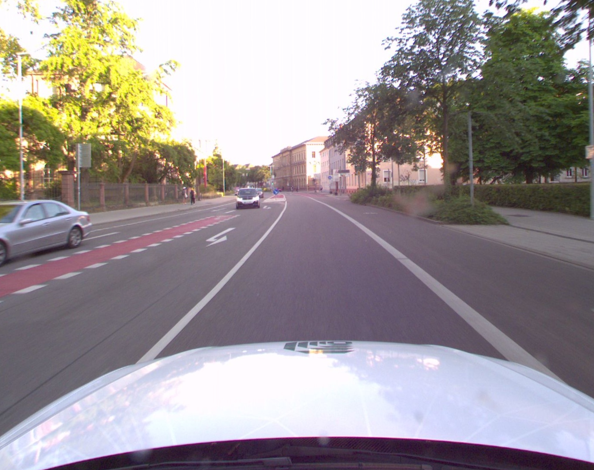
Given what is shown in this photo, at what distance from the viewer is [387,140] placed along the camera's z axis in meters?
30.5

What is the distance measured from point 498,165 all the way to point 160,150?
31050 millimetres

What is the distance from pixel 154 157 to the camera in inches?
2013

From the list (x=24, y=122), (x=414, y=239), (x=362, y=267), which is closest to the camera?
(x=362, y=267)

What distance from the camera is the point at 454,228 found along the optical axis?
48.2 ft

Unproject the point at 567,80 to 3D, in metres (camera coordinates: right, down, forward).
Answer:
(18.76, -10.56, 27.16)

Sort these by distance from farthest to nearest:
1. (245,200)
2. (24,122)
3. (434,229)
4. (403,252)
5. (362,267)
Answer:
1. (245,200)
2. (24,122)
3. (434,229)
4. (403,252)
5. (362,267)

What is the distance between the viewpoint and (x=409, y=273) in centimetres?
722

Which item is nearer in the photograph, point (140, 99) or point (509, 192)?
point (509, 192)

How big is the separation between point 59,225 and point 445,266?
960 cm

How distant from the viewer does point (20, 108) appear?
2177cm

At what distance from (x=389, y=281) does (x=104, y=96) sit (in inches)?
1207

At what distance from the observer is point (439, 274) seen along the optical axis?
284 inches

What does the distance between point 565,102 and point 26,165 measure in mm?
32141

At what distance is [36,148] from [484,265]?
2691 cm

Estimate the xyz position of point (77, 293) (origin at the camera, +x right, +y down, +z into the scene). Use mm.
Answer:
(-3325, 835, 6667)

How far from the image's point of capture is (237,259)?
29.9 ft

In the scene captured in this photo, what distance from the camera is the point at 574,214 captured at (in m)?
17.3

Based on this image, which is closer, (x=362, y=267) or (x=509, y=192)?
(x=362, y=267)

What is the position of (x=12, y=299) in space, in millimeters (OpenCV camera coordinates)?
(-4189, 902, 6513)

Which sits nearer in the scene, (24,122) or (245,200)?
(24,122)

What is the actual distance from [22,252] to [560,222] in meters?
17.1

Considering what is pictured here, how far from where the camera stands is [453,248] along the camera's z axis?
9946 millimetres
